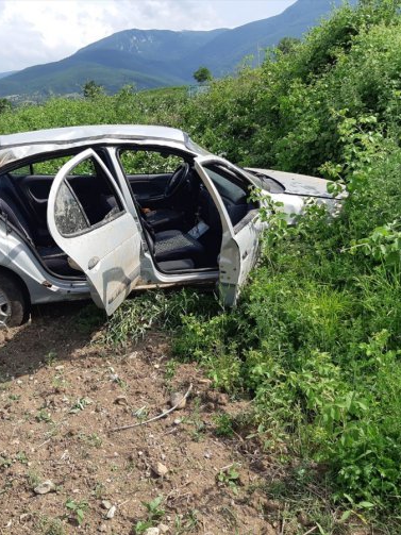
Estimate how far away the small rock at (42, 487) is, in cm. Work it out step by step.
Endpoints: (34, 492), (54, 483)
Real span ≈ 12.8 cm
Apparent span = √((54 − 34)² + (492 − 483)²) = 22 px
Focal length ≈ 490 px
Depth = focal length × real span ÷ apparent span = 490 × 12.8 ÷ 22 = 285.1 cm
